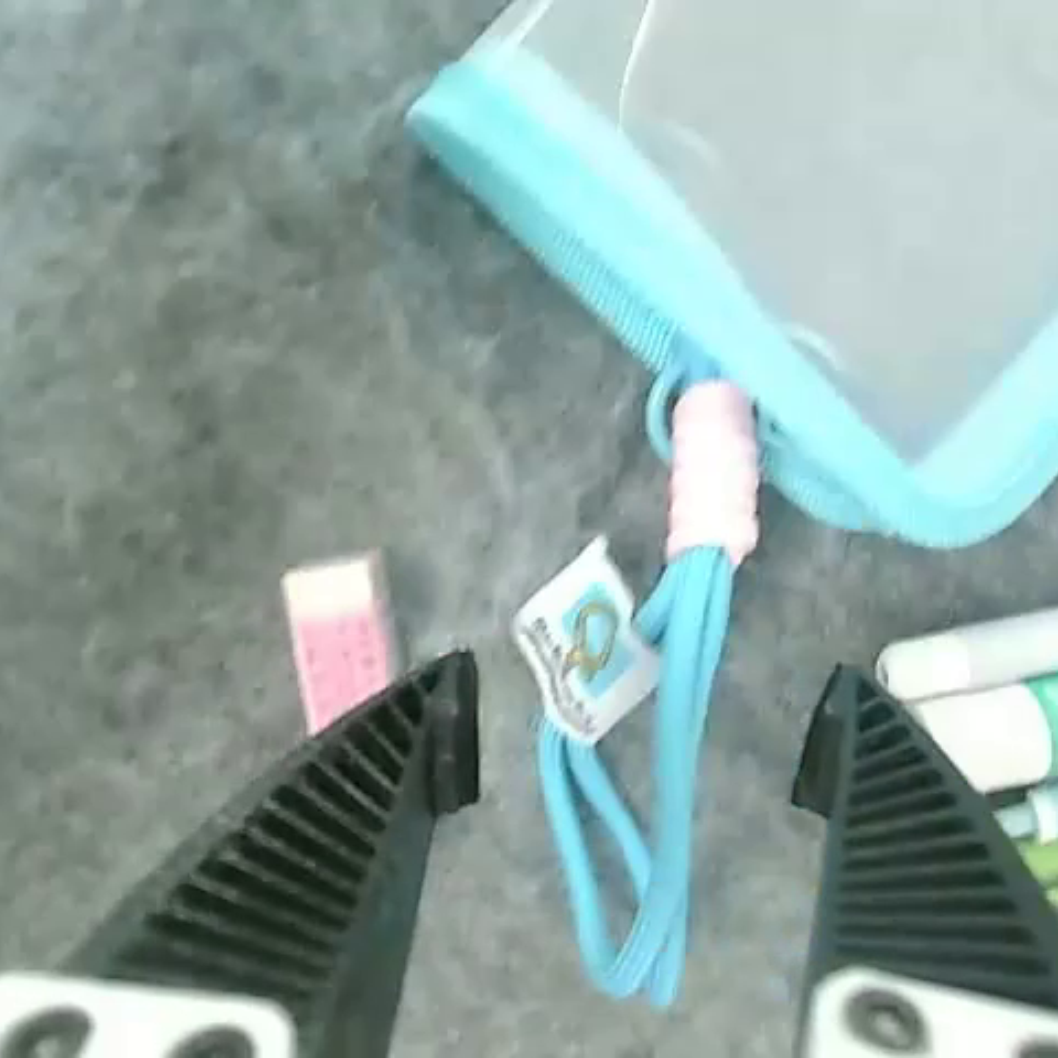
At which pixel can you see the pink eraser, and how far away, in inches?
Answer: (342, 640), 7 inches
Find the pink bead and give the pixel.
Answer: (715, 461)
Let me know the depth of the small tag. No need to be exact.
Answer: 8 inches
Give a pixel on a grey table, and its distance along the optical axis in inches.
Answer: (84, 289), 7 inches
